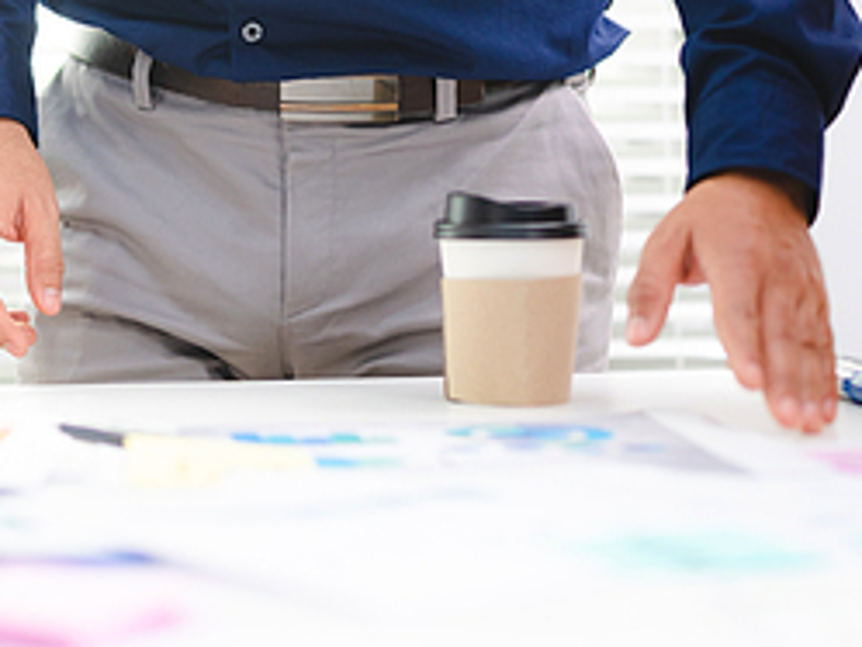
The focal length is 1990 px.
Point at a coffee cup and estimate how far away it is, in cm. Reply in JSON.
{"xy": [510, 299], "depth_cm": 117.5}
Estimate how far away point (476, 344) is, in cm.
119.5
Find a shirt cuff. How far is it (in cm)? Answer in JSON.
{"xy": [759, 129], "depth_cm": 124.8}
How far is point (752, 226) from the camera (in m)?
1.205
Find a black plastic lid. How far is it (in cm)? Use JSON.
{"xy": [507, 219], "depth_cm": 115.3}
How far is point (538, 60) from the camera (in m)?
1.510
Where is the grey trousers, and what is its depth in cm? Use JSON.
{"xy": [289, 230], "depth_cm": 149.6}
